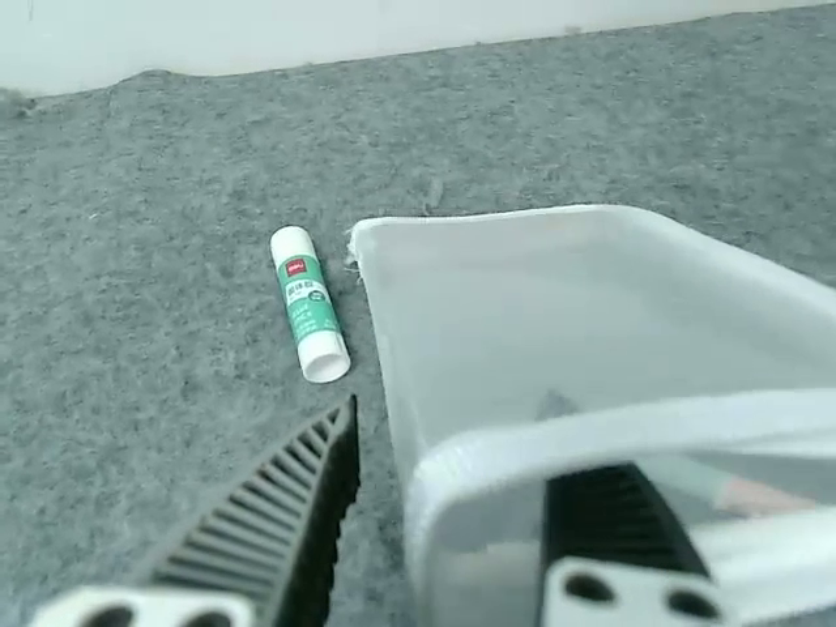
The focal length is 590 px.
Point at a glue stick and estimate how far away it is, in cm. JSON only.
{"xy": [310, 320], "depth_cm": 28.1}
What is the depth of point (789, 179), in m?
0.347
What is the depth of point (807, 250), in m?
0.314
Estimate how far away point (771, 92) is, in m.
0.404
